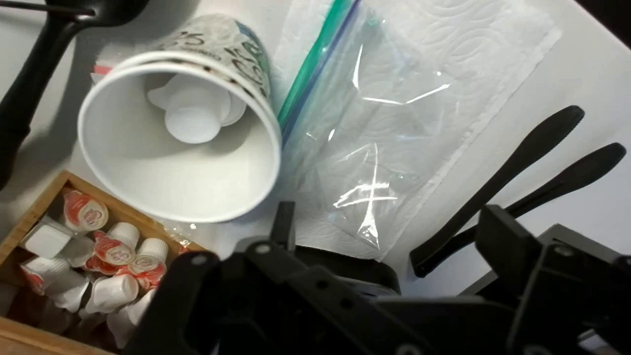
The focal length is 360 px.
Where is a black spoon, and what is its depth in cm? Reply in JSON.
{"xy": [553, 129], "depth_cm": 30.5}
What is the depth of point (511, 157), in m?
0.33
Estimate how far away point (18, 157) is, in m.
0.31
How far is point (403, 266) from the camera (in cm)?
42.7
